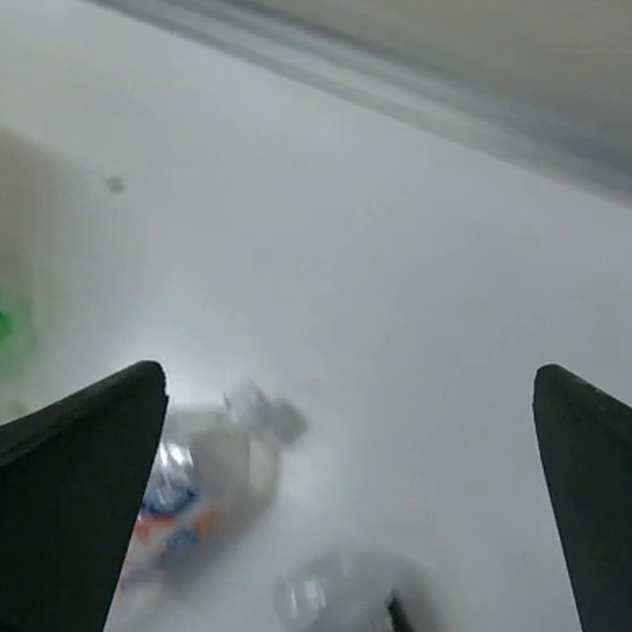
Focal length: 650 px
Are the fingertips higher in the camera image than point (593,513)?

yes

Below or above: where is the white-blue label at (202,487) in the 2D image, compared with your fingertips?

below

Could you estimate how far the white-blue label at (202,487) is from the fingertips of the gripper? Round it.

24 cm

